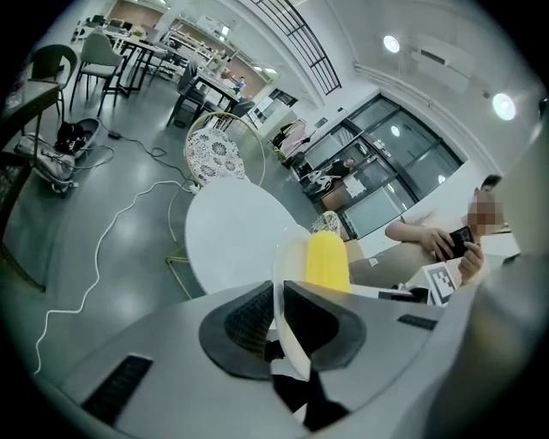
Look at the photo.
**I need to know which of the spot at pixel (230, 300) and the spot at pixel (324, 156) is farther from the camera.**
the spot at pixel (324, 156)

**Quick one: depth of the spot at pixel (322, 136)? Give it in inches.**
154.0 in

**depth of the spot at pixel (247, 240)
Give it in inches.**
13.6 in

**what depth is the spot at pixel (181, 223) at
Give it in inches.**
32.0 in

**Is the spot at pixel (290, 297) more distant from the camera than 2 in? Yes or no?**
yes

**How much distance separates the camera from the spot at pixel (284, 104)? Give it in inches.**
162.8 in

